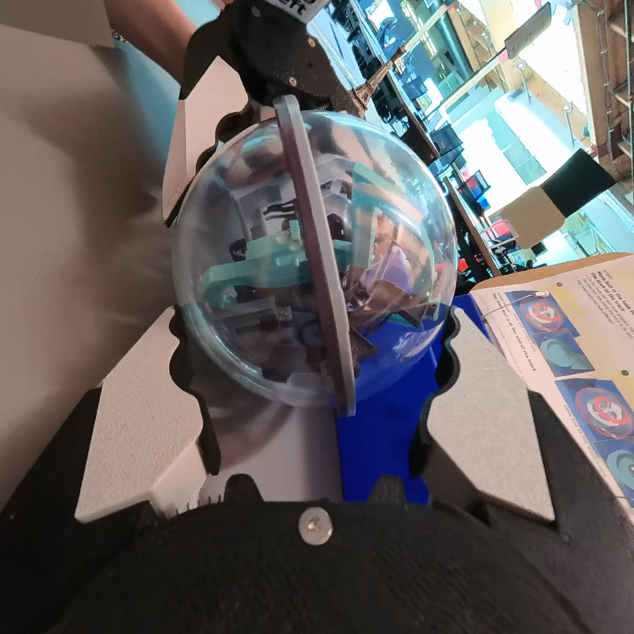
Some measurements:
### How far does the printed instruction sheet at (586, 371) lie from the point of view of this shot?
33.7 cm

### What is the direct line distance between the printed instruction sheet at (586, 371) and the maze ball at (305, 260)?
40.2 cm

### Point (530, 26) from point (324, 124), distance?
376.6 cm

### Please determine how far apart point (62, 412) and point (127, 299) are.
6.7 cm

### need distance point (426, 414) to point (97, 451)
7.9 cm

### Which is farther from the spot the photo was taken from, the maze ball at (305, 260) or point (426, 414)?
the maze ball at (305, 260)

